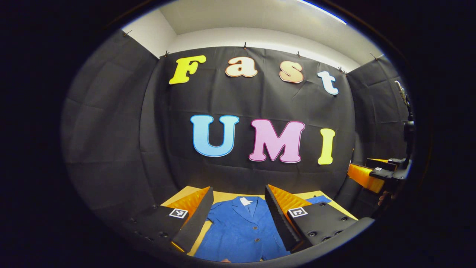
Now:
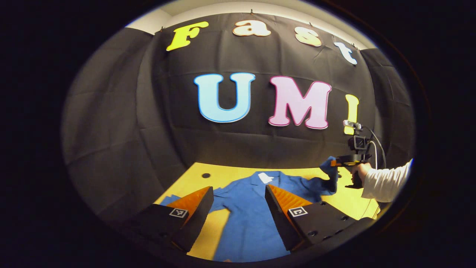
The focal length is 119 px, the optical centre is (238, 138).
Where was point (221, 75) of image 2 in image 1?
[212, 116]
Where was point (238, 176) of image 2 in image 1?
[222, 199]
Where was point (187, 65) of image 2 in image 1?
[186, 103]
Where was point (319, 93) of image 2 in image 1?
[293, 132]
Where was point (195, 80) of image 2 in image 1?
[191, 119]
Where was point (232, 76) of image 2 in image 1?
[221, 119]
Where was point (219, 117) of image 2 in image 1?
[208, 152]
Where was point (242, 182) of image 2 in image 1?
[225, 203]
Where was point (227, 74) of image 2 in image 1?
[217, 116]
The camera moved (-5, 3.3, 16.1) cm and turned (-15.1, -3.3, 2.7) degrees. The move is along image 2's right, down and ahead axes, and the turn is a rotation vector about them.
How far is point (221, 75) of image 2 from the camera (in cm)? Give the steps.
Same point in image 1: (212, 116)
Lens distortion: too large to triangulate
Depth ≈ 56.1 cm
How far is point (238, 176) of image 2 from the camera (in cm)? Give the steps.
Same point in image 1: (222, 199)
Lens distortion: too large to triangulate
Depth ≈ 68.1 cm
